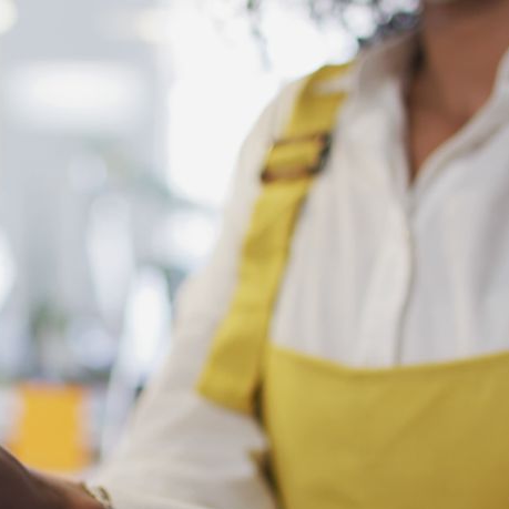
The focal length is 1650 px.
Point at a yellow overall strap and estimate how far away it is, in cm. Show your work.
Location: (270, 244)
Edges: (222, 405), (325, 67)
Size in the image = √((325 − 222)² + (405 − 67)²) = 353 px
Actual size ≈ 22.8 cm
Distance from the camera = focal length × actual size / size in the image = 1650 × 22.8 / 353 = 106.6 cm
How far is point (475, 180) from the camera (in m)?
0.989
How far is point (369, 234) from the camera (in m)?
1.039
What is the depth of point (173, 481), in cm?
97.3
